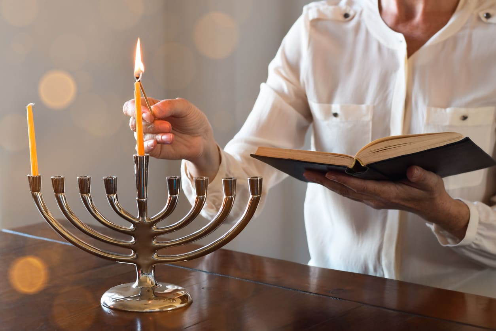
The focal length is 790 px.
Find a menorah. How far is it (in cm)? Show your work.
Location: (146, 233)
Endpoints: (45, 219), (238, 233)
Apparent span = sqrt((238 - 45)^2 + (233 - 219)^2) = 194 px
Real span ≈ 19.8 cm
Distance = focal length * real span / apparent span = 790 * 19.8 / 194 = 80.6 cm
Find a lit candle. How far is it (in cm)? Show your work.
Location: (138, 100)
Endpoints: (138, 37), (140, 155)
Apparent span = sqrt((140 - 138)^2 + (155 - 37)^2) = 118 px
Real span ≈ 11.5 cm
Distance = focal length * real span / apparent span = 790 * 11.5 / 118 = 77.0 cm
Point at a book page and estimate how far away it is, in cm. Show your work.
Location: (404, 146)
Endpoints: (356, 155), (462, 135)
Apparent span = sqrt((462 - 356)^2 + (155 - 135)^2) = 108 px
Real span ≈ 11.4 cm
Distance = focal length * real span / apparent span = 790 * 11.4 / 108 = 83.4 cm
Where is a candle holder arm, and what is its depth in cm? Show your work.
Location: (228, 234)
Endpoints: (167, 262), (261, 191)
Apparent span = sqrt((261 - 167)^2 + (262 - 191)^2) = 118 px
Real span ≈ 12.1 cm
Distance = focal length * real span / apparent span = 790 * 12.1 / 118 = 81.0 cm
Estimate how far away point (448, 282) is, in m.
1.145
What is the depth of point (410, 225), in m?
1.177
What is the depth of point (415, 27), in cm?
122.7
